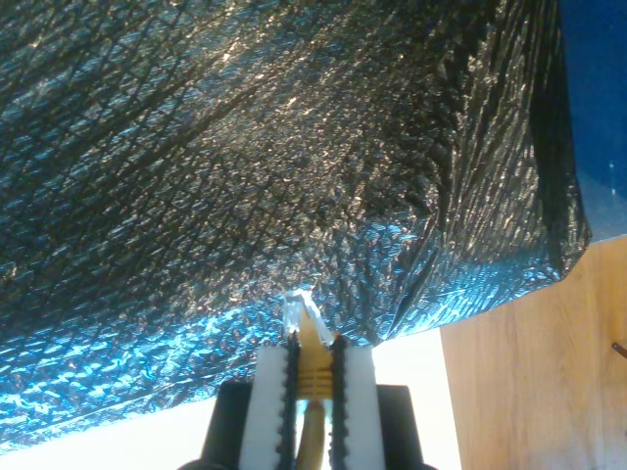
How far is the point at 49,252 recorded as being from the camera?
0.901 feet

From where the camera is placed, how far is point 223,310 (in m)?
0.29

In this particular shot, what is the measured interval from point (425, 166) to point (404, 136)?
0.02 m

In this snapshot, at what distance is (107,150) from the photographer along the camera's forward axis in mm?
271

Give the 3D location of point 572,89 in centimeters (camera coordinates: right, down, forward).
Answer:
(15.0, -8.5, 35.7)

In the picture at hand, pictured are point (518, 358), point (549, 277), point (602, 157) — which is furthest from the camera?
point (518, 358)

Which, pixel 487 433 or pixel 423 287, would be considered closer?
pixel 423 287

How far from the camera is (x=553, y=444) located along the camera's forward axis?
1337 mm

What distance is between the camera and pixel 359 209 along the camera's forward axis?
0.29m

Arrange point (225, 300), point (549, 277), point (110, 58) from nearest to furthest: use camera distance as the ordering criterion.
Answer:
point (110, 58) < point (225, 300) < point (549, 277)

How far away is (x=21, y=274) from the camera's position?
10.81 inches

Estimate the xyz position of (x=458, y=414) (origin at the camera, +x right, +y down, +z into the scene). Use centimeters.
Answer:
(28.8, 38.2, 126.0)

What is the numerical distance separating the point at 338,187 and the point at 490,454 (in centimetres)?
119.4

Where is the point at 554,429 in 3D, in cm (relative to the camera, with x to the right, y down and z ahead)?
(51.6, 43.4, 132.6)

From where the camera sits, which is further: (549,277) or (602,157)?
(602,157)

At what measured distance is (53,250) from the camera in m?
0.28

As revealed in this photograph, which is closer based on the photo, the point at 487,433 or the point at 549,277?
the point at 549,277

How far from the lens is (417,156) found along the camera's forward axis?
295mm

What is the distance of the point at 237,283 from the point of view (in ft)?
0.96

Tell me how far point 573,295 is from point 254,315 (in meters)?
1.10

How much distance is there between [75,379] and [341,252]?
0.14m

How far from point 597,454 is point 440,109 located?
1348mm

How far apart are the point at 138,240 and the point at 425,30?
169 mm
